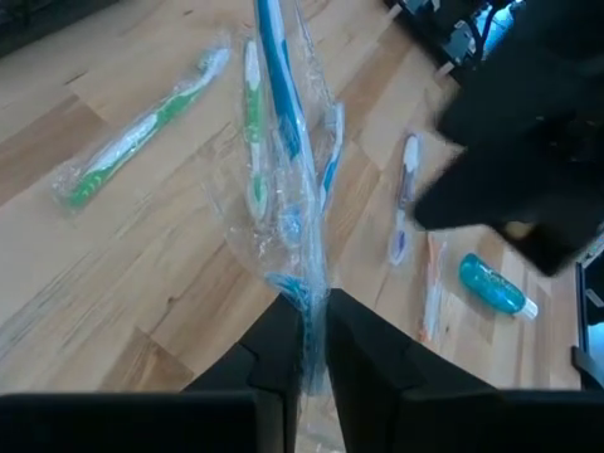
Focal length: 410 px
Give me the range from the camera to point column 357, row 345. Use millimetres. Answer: roughly 75 mm
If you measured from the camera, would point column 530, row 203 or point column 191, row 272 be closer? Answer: point column 530, row 203
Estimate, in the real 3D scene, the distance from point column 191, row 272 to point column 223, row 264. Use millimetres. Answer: roughly 22 mm
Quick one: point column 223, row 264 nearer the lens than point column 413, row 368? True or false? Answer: false
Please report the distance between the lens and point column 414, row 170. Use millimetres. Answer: roughly 432 mm
